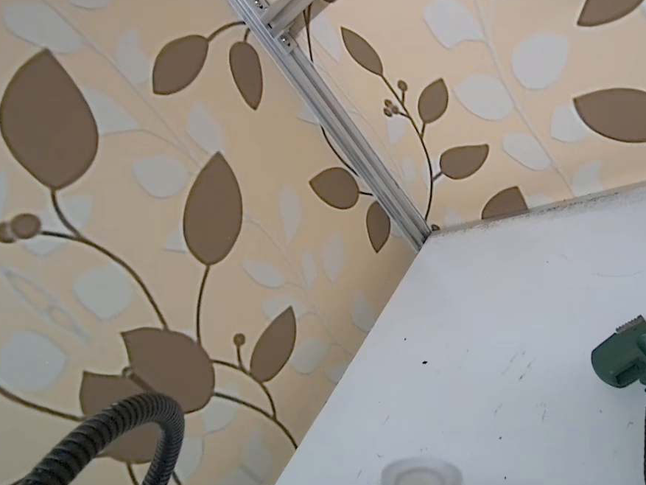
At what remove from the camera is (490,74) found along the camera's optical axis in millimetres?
622

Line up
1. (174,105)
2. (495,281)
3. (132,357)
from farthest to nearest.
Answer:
(174,105), (132,357), (495,281)

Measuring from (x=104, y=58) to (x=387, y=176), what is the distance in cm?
44.1

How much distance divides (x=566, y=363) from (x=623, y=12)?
35.0 centimetres

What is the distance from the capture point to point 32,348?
616 mm

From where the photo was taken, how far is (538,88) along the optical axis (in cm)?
59.0

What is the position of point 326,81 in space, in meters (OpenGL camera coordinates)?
(0.014, 0.246, -0.826)

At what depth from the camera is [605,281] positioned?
483 mm

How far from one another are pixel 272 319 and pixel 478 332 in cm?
31.9

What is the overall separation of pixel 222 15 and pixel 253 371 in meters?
0.49

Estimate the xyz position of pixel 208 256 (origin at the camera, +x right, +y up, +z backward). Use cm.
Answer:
(-14.9, -1.9, -72.8)

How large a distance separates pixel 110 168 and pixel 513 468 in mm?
570

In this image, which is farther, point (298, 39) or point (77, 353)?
point (298, 39)

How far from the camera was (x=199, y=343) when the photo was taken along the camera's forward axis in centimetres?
70.7

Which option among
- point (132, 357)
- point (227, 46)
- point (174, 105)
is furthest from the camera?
point (227, 46)

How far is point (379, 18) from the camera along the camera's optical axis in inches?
26.73

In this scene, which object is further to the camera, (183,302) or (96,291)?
(183,302)

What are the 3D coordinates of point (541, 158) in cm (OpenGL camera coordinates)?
(31.0, 11.1, -65.2)

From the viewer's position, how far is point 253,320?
0.75m

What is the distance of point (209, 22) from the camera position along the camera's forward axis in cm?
77.4

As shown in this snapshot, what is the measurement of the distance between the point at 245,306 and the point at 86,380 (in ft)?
0.67

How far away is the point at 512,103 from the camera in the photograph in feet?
2.06

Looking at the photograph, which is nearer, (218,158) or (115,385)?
(115,385)
